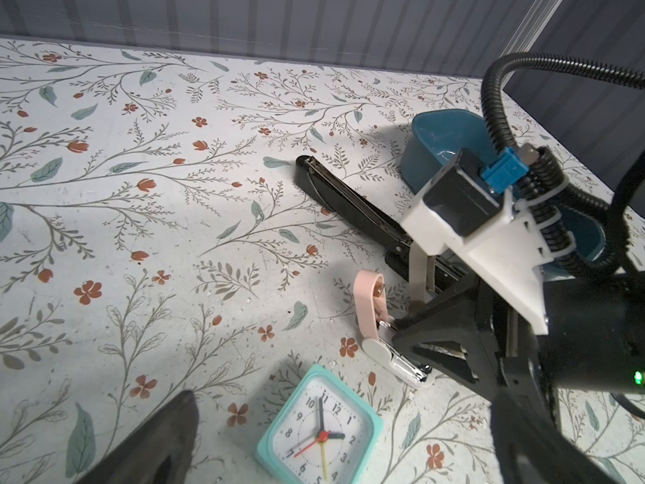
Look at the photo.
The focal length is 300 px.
[request] Tell me the distance from the viewpoint to the long black stapler @ (345, 201).
[reply] 308 mm.
[request] How far away does pixel (541, 214) sit from the point where this was shot?
[reply] 140 mm.
[request] Depth reading at the teal clock @ (322, 434)?
[reply] 188 mm.
